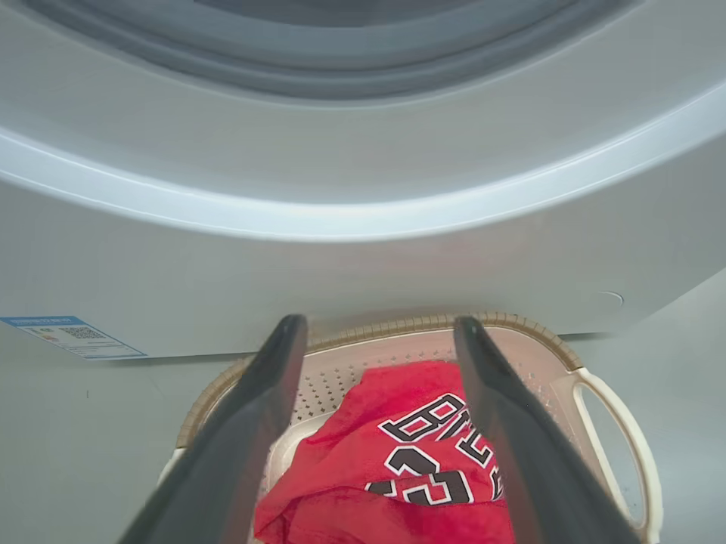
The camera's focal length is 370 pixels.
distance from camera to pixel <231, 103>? 139 mm
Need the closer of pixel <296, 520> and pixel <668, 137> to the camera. pixel <668, 137>
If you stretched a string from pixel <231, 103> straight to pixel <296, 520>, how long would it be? 213 mm
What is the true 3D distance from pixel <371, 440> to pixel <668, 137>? 213 mm
